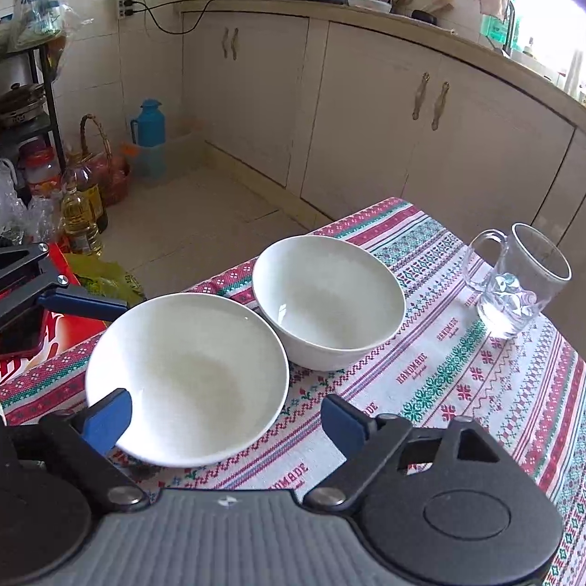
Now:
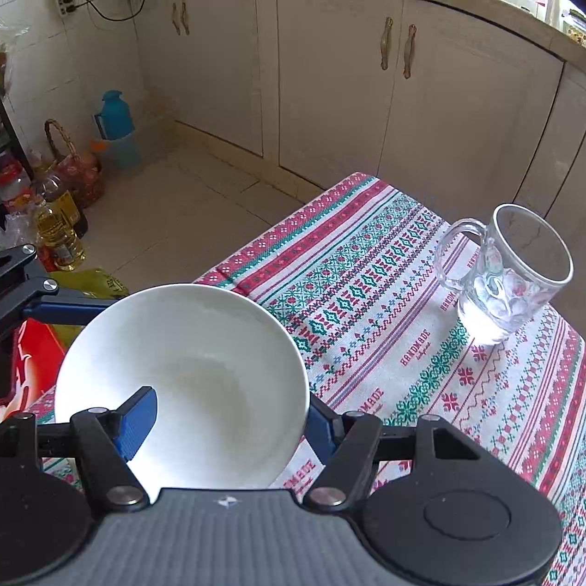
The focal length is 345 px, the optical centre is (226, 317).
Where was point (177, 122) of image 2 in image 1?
[206, 142]
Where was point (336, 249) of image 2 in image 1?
[383, 248]
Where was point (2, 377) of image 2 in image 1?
[29, 330]
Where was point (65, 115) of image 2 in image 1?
[102, 114]
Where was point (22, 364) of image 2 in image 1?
[53, 322]
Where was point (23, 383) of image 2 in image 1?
[51, 340]
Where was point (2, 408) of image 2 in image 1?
[24, 361]
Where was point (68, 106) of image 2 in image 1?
[106, 106]
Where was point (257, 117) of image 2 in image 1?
[287, 148]
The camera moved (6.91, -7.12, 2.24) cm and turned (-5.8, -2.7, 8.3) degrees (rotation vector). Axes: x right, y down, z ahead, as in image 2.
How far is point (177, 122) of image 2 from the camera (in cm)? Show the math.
In image 1: (206, 142)
Lens distortion: too large to triangulate
Estimated depth ≈ 140.4 cm
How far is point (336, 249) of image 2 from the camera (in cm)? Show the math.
In image 1: (383, 248)
Lens distortion: too large to triangulate
Estimated depth ≈ 30.3 cm
